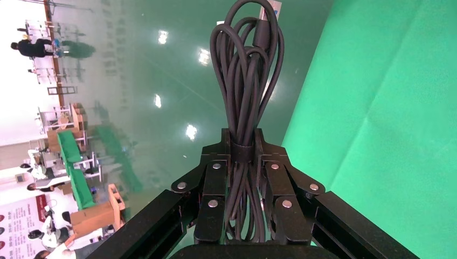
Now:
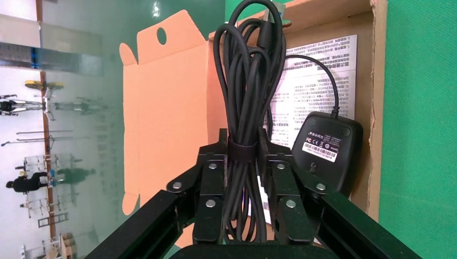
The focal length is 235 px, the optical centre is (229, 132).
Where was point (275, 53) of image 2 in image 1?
moved
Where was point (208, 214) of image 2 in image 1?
on the gripper
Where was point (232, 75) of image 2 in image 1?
moved
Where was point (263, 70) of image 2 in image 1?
moved
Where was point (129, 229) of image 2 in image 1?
on the gripper
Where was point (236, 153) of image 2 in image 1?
moved
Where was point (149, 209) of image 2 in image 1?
on the gripper
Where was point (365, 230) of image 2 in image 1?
on the gripper
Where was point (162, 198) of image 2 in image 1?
on the gripper
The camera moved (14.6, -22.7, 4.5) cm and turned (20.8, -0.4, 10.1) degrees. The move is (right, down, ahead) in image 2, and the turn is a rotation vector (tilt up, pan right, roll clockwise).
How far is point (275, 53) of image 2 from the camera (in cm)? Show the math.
Same point in image 1: it moved, so can't triangulate
Depth ≈ 14.1 cm
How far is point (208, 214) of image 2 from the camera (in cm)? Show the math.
Same point in image 1: it moves with the camera, so can't triangulate
Depth ≈ 8.7 cm
